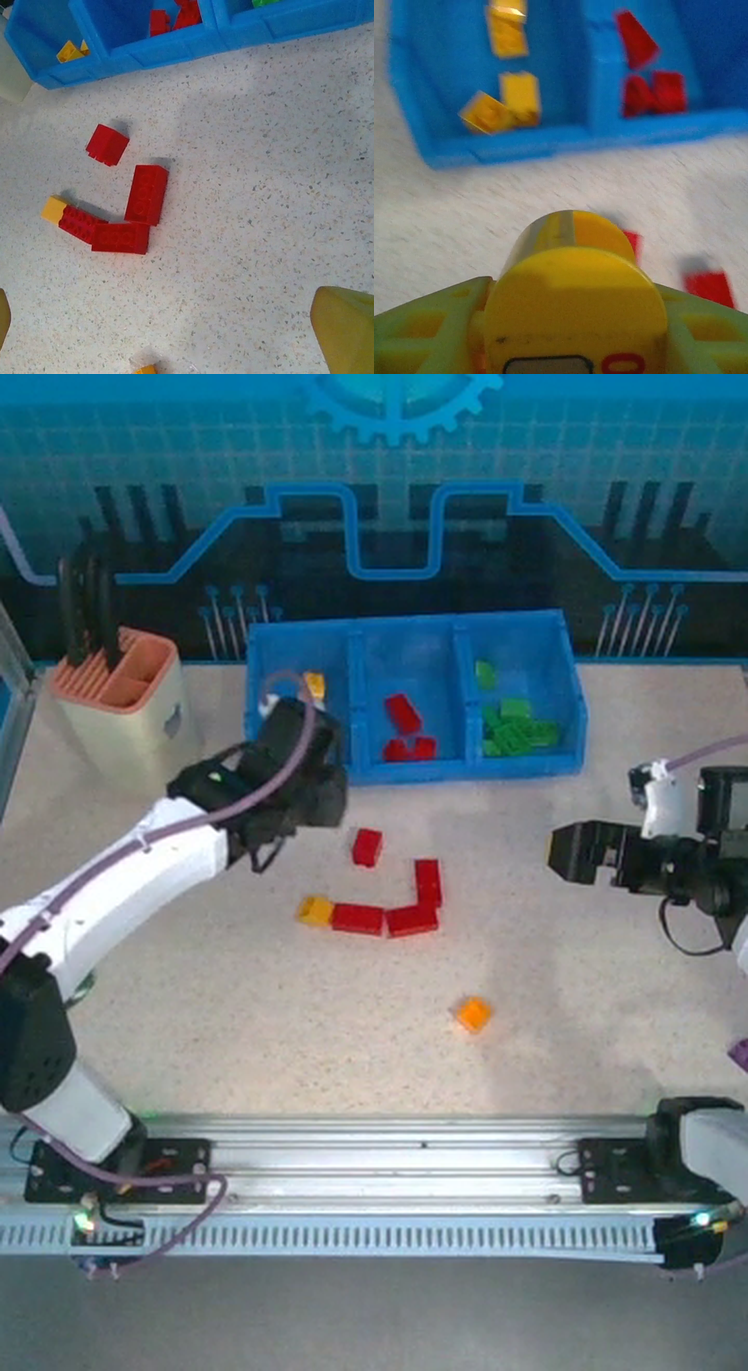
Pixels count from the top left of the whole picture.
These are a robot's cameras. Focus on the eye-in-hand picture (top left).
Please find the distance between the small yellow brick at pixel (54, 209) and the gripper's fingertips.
33.2 cm
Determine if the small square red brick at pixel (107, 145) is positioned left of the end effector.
yes
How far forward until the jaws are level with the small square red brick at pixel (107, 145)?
28.6 cm
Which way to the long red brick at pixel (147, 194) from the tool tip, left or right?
left
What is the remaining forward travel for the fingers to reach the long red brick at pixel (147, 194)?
22.1 cm
